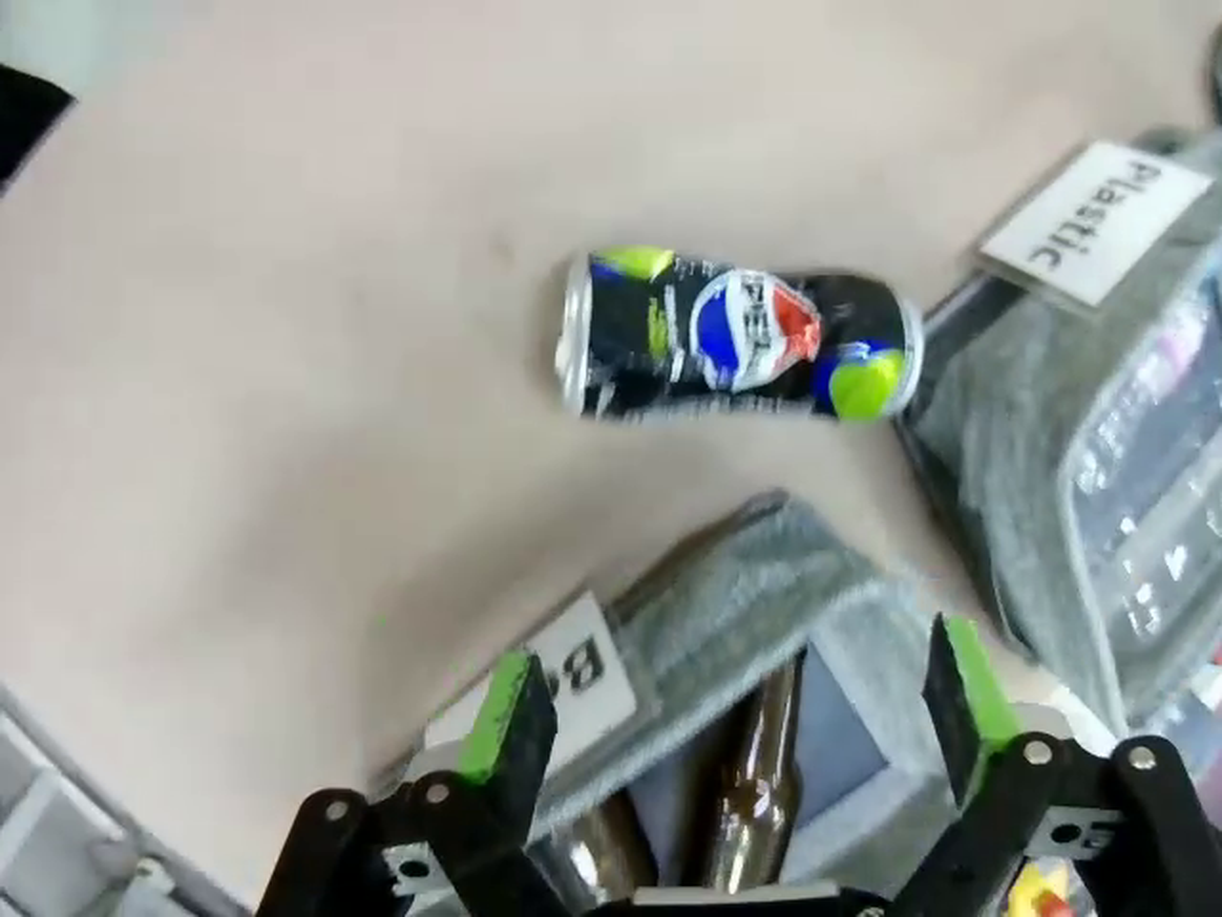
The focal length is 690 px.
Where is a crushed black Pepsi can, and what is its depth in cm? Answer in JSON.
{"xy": [669, 333], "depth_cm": 22.8}
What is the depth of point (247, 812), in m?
0.314
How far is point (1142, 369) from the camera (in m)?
0.257
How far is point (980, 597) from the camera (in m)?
0.331
